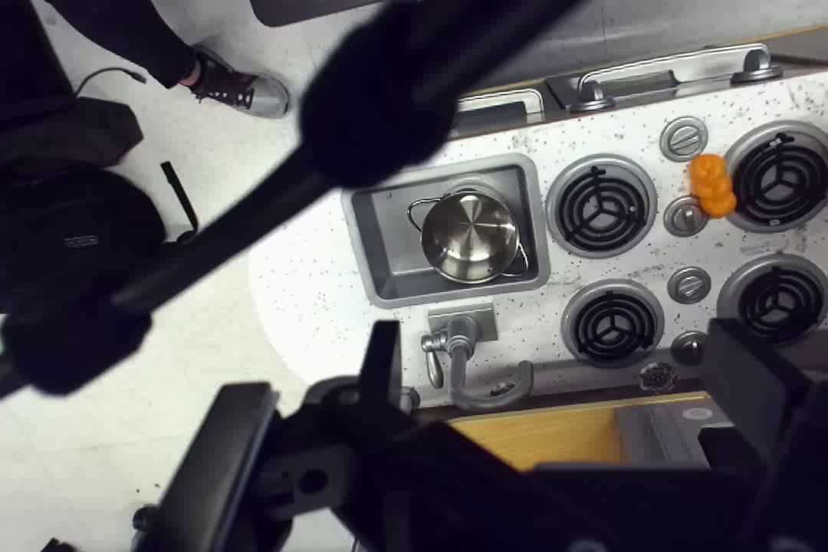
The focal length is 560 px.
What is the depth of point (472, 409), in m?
0.705
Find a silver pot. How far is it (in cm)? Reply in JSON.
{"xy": [471, 236], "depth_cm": 74.6}
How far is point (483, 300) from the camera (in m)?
0.770
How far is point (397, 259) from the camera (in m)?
0.793
